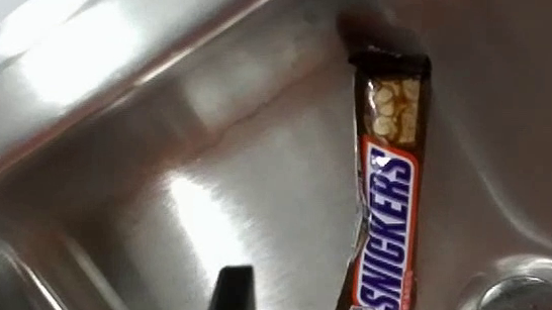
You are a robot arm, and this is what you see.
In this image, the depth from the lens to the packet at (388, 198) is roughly 31.8 centimetres.
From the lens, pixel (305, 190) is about 34.4 centimetres away.
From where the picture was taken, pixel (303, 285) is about 35.4 centimetres away.
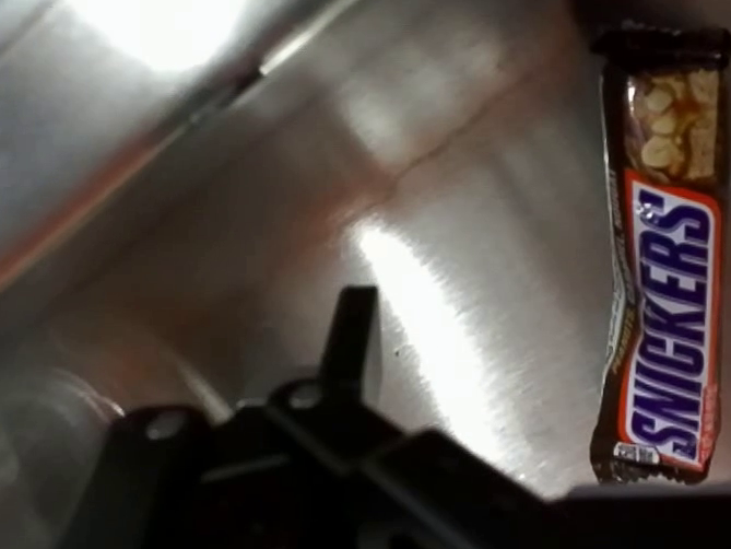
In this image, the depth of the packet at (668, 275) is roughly 20.4 centimetres.
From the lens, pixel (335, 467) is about 10.2 centimetres away.
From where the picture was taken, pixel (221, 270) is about 24.2 centimetres away.
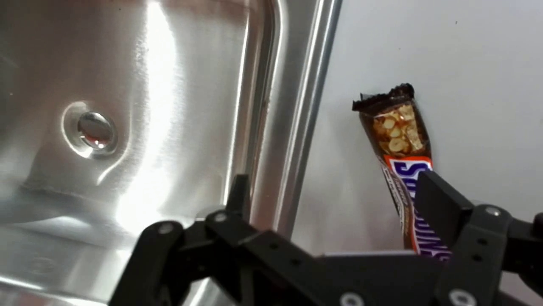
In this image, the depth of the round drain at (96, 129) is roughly 35.3 centimetres.
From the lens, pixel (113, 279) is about 29.8 centimetres away.
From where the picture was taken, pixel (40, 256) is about 30.9 centimetres away.
